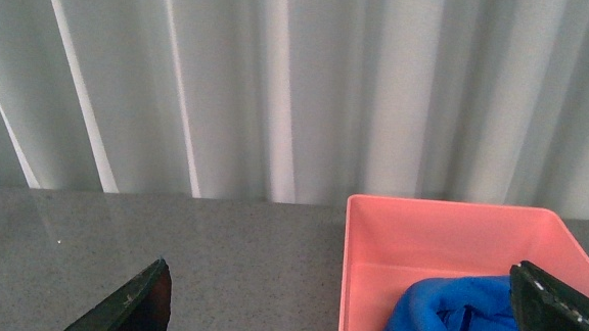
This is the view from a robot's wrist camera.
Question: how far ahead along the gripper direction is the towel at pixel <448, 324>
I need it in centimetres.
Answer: Still 18.7 centimetres.

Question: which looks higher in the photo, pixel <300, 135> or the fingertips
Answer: In the photo, pixel <300, 135> appears higher than the fingertips.

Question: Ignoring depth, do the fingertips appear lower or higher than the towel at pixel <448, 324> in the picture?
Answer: In the picture, the fingertips appear higher than the towel at pixel <448, 324>.

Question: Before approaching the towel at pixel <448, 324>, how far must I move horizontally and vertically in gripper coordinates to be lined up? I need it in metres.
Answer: You'd move 0.131 metres to the right and 0.239 metres down.

